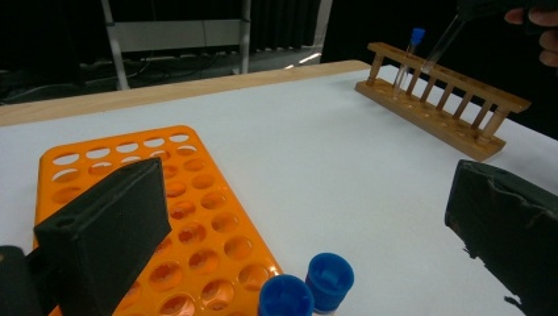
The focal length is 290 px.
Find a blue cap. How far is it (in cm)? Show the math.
Position in the image: (286, 294)
Endpoints: (259, 294), (311, 294)
Size in the image = 311 - 259 = 52 px
Physical size ≈ 1.6 cm
Depth = focal length × physical size / size in the image = 290 × 1.6 / 52 = 8.9 cm
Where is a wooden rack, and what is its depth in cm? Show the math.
Position in the image: (471, 137)
Endpoints: (369, 76), (498, 128)
Size in the image = √((498 - 369)² + (128 - 76)²) = 139 px
Physical size ≈ 21.5 cm
Depth = focal length × physical size / size in the image = 290 × 21.5 / 139 = 44.9 cm
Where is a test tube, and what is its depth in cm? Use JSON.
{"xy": [417, 34], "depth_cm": 41.8}
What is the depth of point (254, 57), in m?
2.406
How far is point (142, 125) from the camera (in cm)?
35.8
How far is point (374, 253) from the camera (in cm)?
25.1
